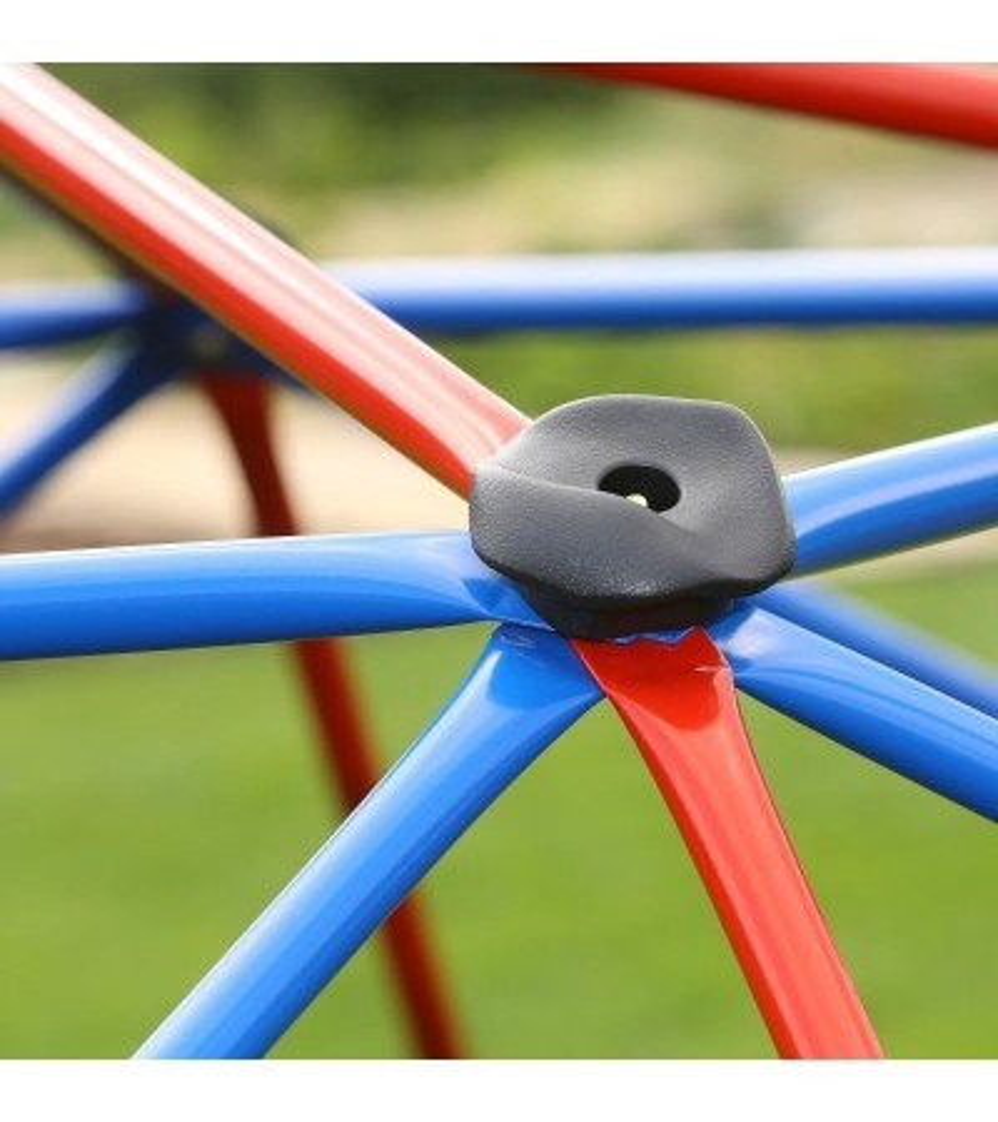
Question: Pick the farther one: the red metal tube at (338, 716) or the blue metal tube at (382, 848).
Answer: red metal tube

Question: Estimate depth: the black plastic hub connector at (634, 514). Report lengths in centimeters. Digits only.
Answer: 88.6

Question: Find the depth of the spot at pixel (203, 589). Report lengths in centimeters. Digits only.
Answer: 90.7

